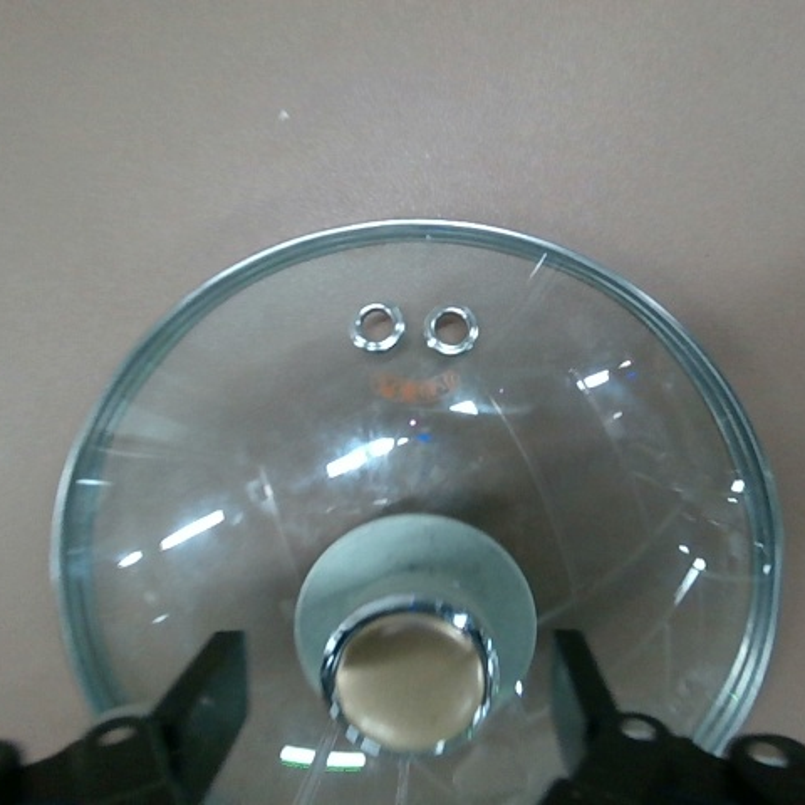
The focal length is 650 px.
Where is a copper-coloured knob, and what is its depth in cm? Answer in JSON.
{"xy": [406, 678], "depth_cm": 16.1}
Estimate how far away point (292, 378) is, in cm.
21.1
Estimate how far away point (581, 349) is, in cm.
21.0
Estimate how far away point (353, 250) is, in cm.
20.4
